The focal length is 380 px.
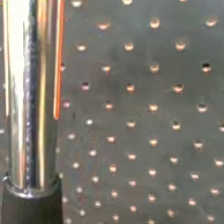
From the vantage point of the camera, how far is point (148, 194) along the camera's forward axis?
10.80 inches

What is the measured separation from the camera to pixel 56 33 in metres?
0.069

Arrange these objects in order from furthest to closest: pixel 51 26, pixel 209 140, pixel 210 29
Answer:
pixel 209 140 → pixel 210 29 → pixel 51 26

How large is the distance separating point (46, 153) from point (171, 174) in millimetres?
191

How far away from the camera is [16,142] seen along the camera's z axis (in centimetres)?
7.6

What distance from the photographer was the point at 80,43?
21.4cm

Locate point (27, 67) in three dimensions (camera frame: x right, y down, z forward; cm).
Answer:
(-1.6, -0.8, 6.9)

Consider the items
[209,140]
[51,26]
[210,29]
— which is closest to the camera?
[51,26]

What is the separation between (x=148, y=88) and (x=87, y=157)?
0.072m

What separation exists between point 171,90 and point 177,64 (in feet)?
0.055

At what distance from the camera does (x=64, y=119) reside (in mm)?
249

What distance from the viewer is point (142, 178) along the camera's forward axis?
0.872 feet

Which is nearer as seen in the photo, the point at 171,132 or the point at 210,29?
the point at 210,29

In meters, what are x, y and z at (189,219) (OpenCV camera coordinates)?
(0.053, 0.076, 0.281)

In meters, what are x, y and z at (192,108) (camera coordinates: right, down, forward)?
(0.043, -0.002, 0.226)

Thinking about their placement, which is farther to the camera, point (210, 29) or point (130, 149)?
point (130, 149)

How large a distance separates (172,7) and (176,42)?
1.8 centimetres

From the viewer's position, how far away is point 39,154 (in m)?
0.077

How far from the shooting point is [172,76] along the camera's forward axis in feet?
0.710

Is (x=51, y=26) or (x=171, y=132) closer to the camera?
(x=51, y=26)

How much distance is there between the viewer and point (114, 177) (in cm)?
27.1

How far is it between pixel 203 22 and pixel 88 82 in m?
0.070

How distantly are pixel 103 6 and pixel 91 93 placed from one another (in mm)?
55
